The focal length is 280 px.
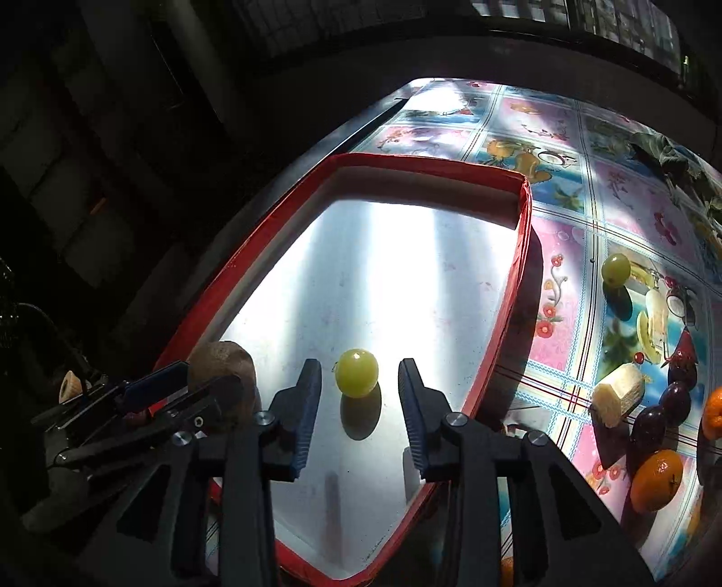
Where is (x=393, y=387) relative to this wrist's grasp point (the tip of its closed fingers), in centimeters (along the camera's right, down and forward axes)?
(1.9, 1.3, 1.9)

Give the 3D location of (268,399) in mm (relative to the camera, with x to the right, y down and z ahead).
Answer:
(-57, 65, 163)

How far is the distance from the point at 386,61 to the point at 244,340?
1360mm

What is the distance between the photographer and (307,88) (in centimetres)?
122.4

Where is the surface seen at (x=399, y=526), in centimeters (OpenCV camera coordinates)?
(1.7, 9.7, 8.7)

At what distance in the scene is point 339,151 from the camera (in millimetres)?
335

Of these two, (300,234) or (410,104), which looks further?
(410,104)

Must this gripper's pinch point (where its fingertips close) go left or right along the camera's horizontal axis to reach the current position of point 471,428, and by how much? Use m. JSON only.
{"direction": "right", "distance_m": 0.033}

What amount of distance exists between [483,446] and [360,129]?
1.350 ft

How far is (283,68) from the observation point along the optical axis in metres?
1.172

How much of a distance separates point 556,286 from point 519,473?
0.139 m

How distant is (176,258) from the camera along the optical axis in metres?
1.345

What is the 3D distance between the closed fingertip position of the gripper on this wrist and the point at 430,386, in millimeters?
42

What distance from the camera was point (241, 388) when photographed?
0.452 feet

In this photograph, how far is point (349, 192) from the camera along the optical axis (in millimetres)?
266

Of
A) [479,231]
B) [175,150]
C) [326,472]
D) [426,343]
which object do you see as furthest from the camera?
[175,150]

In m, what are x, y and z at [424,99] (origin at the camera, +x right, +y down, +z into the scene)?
(0.117, -0.348, 0.386)

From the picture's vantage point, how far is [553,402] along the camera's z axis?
116 millimetres

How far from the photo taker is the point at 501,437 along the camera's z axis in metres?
0.071

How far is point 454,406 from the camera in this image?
0.132m

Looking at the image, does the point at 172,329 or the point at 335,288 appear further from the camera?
the point at 172,329

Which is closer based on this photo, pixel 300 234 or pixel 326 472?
pixel 326 472

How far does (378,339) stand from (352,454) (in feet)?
0.231

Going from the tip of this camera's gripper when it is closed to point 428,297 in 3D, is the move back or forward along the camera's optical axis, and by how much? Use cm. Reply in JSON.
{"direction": "forward", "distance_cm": 4.5}

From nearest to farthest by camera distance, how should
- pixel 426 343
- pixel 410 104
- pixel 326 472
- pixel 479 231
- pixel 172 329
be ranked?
pixel 326 472 → pixel 426 343 → pixel 479 231 → pixel 172 329 → pixel 410 104

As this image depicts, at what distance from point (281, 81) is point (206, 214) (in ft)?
3.049

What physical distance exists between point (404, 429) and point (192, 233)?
1.677 meters
